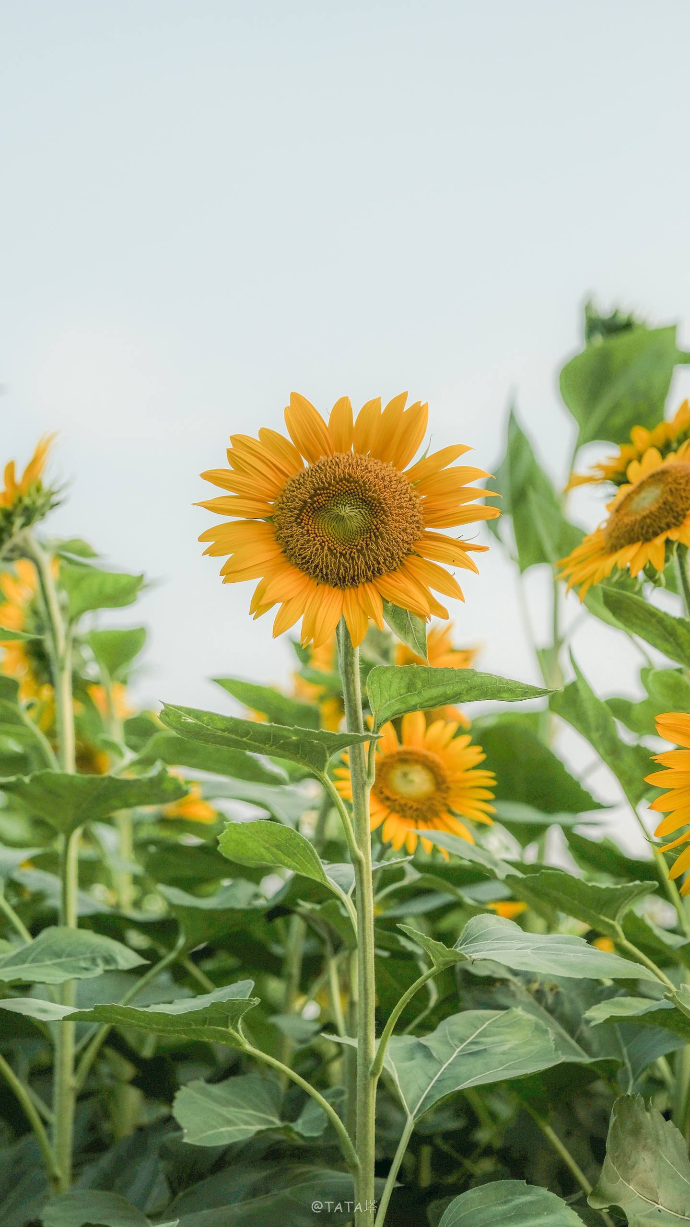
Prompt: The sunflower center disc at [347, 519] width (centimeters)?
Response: 7.7 centimeters.

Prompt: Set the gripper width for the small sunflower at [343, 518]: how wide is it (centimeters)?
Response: 15.3 centimeters.

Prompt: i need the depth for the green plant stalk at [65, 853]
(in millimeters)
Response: 881 millimeters.

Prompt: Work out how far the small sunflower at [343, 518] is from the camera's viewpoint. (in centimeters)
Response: 70.1 centimeters.

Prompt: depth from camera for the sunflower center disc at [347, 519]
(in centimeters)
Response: 69.8 centimeters.

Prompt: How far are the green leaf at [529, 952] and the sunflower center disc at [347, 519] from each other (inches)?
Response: 9.1 inches.

